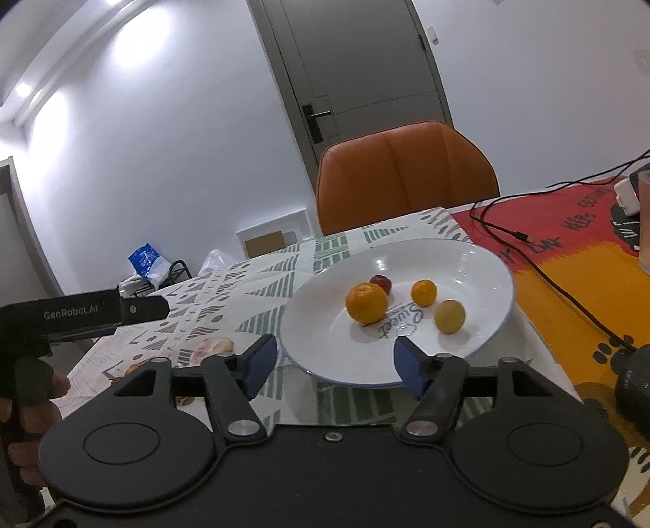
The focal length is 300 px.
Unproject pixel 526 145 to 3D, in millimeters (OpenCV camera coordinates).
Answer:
(708, -454, 887)

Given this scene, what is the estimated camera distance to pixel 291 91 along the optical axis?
1474mm

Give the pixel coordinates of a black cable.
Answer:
(549, 276)

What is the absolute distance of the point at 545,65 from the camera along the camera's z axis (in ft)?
1.868

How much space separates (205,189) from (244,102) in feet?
1.924

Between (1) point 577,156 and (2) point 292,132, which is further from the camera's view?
(2) point 292,132

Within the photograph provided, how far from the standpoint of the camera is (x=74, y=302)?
0.402 feet

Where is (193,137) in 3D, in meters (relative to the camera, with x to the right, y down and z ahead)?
(-0.856, -0.797, 1.577)

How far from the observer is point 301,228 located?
1791mm

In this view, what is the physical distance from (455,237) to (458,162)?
455 mm

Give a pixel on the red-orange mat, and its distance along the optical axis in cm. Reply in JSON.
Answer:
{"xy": [577, 293], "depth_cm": 21.9}

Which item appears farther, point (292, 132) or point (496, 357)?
point (292, 132)

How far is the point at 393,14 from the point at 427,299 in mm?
1790

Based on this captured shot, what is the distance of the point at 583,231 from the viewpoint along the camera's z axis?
304mm

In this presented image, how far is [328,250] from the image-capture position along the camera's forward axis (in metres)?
0.487

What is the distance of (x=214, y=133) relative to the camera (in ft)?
5.157

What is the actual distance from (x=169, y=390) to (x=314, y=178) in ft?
5.606

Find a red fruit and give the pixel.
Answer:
(382, 283)

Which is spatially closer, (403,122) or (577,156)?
(577,156)

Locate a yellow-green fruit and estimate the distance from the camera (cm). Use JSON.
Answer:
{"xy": [450, 316], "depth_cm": 21.9}

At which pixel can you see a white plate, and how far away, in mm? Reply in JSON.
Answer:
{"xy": [484, 260], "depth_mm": 257}

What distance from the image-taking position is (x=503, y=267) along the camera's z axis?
0.753ft
